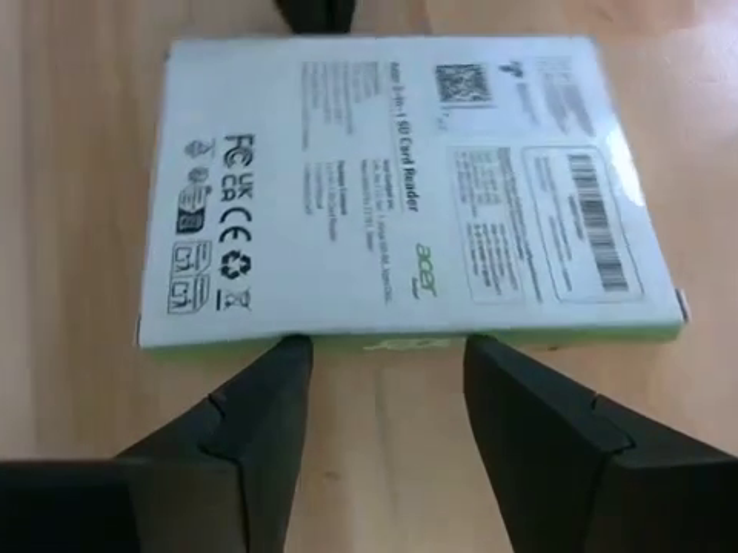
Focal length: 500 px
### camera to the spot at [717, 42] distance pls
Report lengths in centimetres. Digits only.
16.5

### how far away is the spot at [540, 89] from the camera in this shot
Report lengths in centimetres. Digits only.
13.3

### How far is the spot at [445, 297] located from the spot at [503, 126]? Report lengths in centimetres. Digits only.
4.9

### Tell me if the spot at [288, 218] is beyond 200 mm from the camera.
no

